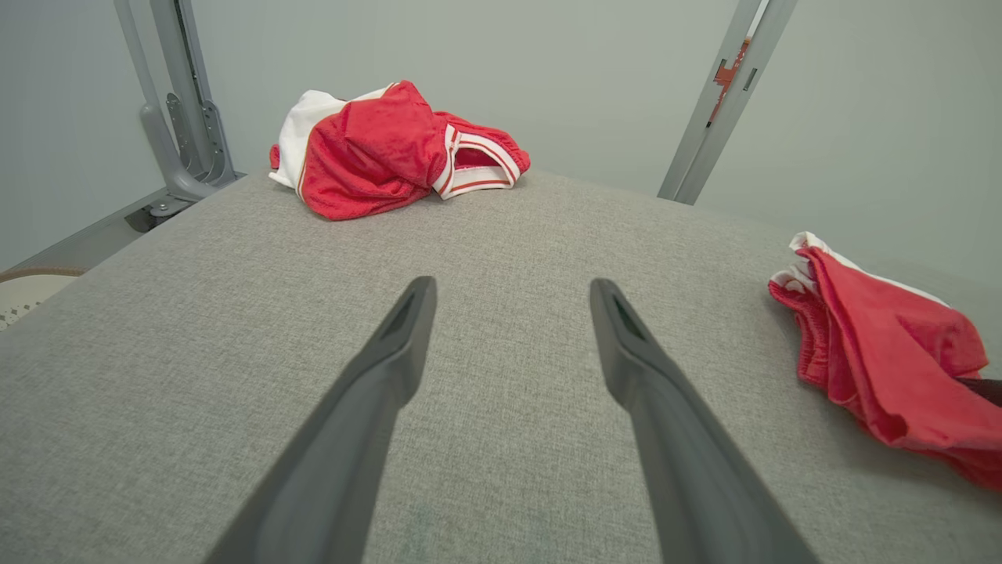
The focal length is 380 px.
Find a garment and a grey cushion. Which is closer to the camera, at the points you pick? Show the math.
Garment: at (373, 150), depth ≈ 29.5 cm
Grey cushion: at (175, 361), depth ≈ 19.1 cm
Comparison: 19.1 < 29.5
Answer: grey cushion
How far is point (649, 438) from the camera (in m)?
0.068
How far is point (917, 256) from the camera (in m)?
0.711
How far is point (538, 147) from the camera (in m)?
0.738
